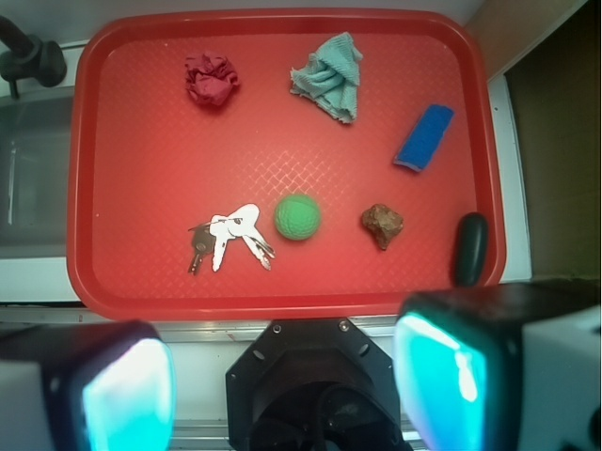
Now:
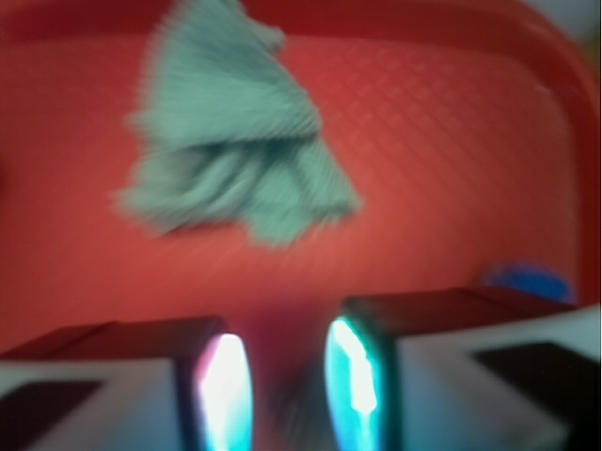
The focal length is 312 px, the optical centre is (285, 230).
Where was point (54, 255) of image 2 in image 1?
[262, 112]
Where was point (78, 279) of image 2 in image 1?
[272, 120]
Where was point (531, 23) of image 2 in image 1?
[430, 16]
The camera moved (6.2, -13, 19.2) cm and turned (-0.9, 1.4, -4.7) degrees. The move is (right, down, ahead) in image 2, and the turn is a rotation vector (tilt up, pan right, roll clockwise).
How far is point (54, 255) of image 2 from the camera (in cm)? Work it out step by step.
Match in image 1: (262, 112)
Lens distortion: too large to triangulate
Estimated depth ≈ 10.5 cm
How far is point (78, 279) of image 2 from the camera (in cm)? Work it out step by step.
Match in image 1: (272, 120)
Lens distortion: too large to triangulate
Estimated depth ≈ 10.5 cm
